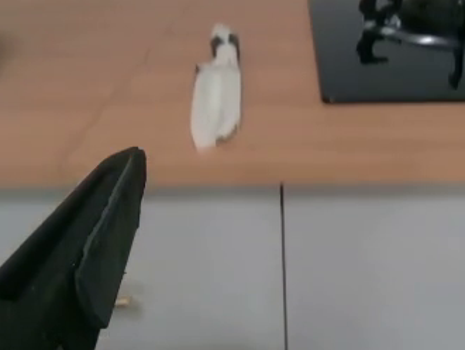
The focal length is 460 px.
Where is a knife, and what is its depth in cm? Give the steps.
Pixel: (216, 93)
Opposite edges: (193, 86), (241, 88)
Span in pixels = sqrt((241 - 193)**2 + (88 - 86)**2) = 48 px
True span ~ 4.5 cm
Distance = focal length * true span / span in pixels = 460 * 4.5 / 48 = 43.1 cm
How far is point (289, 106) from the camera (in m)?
0.413
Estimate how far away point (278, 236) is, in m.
0.387
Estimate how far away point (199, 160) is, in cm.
34.2
